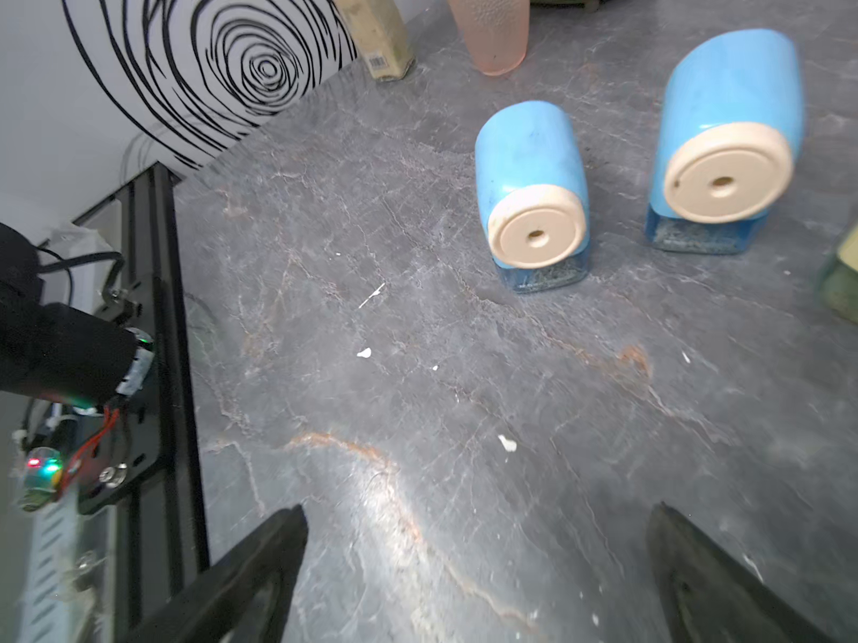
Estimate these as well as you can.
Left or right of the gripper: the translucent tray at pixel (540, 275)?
I'm going with right.
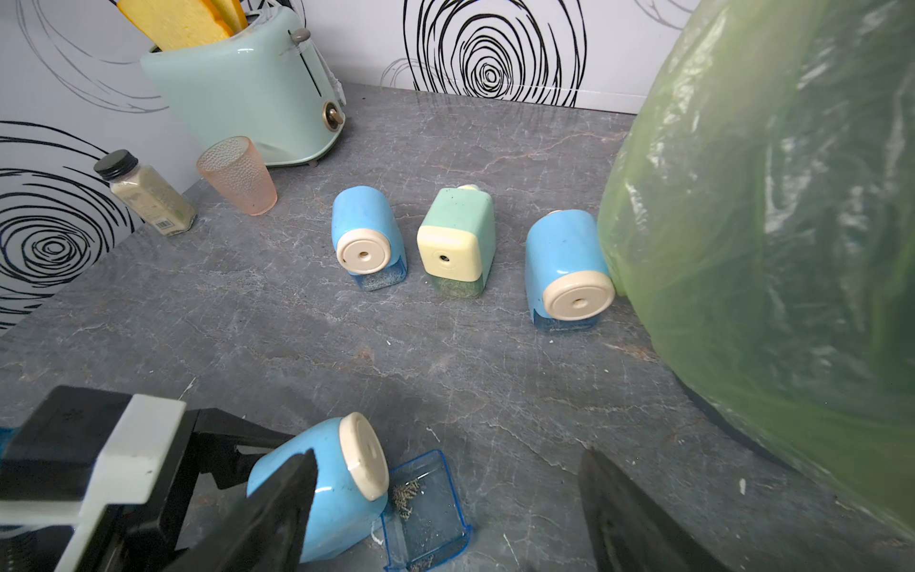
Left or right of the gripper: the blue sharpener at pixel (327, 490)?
I'm going with left.
